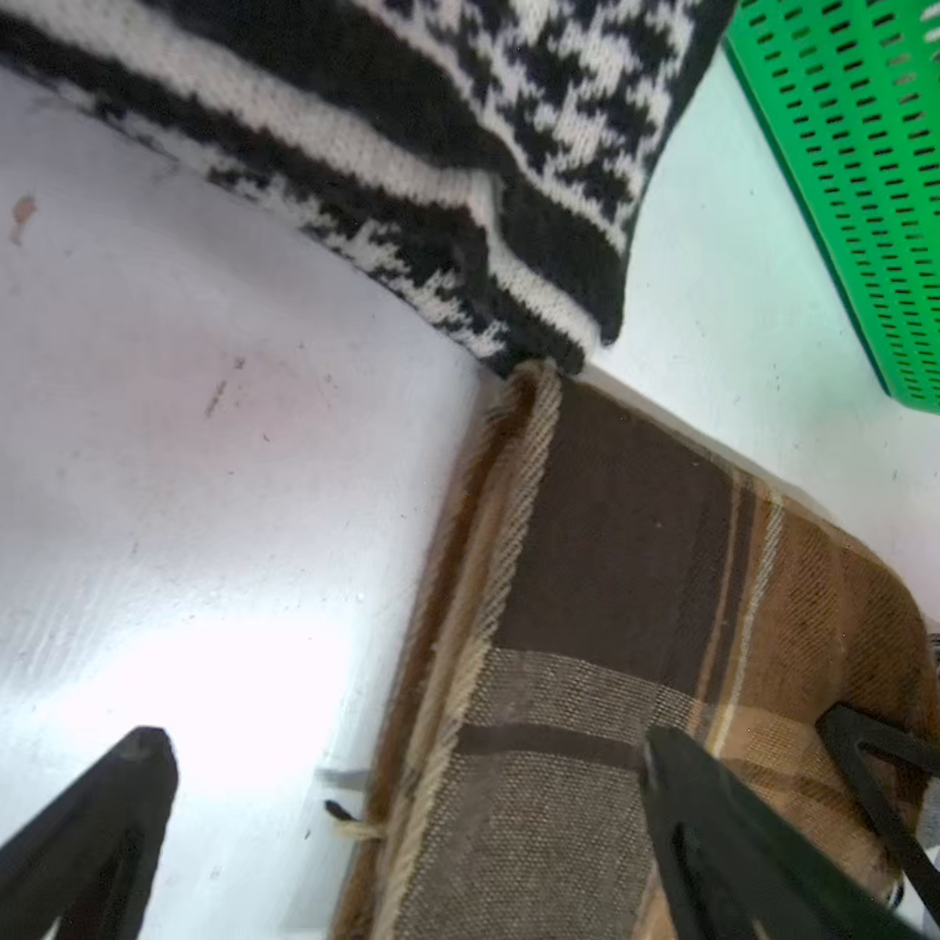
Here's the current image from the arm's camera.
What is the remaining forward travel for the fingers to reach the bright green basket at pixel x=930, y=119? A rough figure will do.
about 16 centimeters
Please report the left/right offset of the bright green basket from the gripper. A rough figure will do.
right 19 centimeters
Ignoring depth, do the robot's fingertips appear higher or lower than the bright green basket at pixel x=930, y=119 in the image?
lower
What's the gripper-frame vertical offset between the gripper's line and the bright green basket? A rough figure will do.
up 11 centimeters
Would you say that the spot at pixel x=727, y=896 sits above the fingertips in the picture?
no
